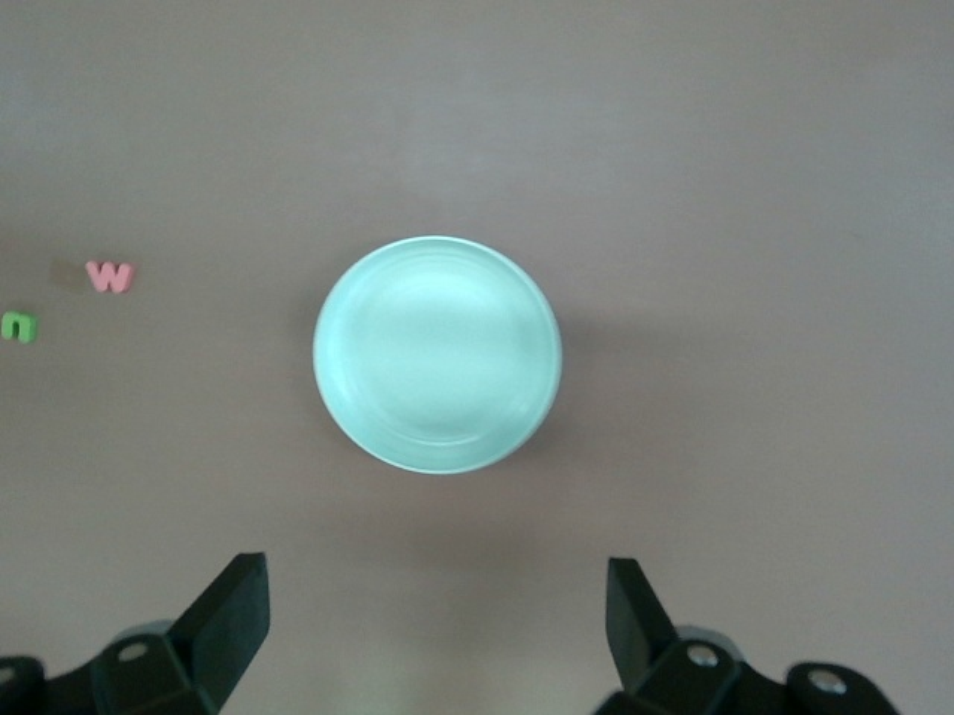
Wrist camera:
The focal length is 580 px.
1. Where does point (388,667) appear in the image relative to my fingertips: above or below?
below
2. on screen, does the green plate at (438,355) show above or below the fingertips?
above
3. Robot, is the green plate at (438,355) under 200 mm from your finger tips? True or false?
false
